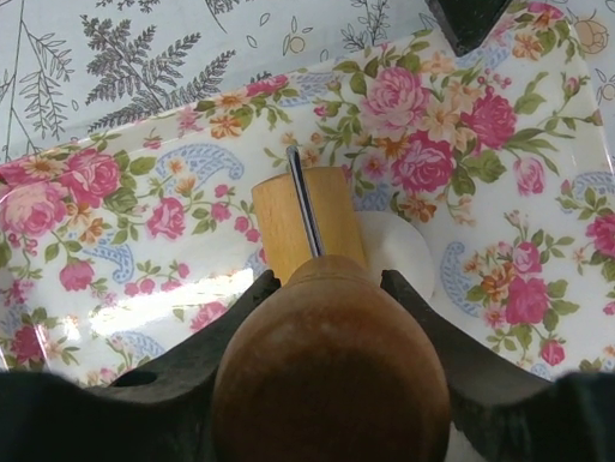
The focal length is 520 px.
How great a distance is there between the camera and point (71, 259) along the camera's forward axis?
0.821ft

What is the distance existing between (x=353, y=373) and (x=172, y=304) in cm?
19.6

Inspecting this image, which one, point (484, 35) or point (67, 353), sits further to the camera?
point (67, 353)

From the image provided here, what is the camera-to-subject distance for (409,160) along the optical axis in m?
0.249

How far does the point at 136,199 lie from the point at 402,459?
8.14 inches

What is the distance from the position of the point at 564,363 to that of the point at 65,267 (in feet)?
0.826

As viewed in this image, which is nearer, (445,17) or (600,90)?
(445,17)

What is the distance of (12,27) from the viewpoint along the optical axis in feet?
0.793

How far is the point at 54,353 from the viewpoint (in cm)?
25.4

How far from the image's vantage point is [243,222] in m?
0.250

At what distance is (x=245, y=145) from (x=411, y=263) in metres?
0.098

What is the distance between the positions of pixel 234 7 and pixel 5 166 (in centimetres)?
12.5

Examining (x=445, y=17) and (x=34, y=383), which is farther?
(x=445, y=17)

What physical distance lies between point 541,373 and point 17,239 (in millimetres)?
265

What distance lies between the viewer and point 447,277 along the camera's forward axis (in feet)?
0.836

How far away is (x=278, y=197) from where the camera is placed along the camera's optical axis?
200 millimetres

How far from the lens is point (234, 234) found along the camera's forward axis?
0.821 feet

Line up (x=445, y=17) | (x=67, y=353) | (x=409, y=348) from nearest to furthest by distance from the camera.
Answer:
(x=409, y=348) < (x=445, y=17) < (x=67, y=353)

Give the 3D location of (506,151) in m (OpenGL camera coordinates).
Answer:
(0.099, 0.039, -0.251)

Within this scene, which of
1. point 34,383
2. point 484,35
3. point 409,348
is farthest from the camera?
point 484,35

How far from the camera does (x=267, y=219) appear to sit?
0.667ft

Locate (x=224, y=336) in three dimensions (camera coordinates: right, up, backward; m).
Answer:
(-0.015, -0.020, -0.098)

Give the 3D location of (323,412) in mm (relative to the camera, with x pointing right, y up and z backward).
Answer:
(2, -24, -70)
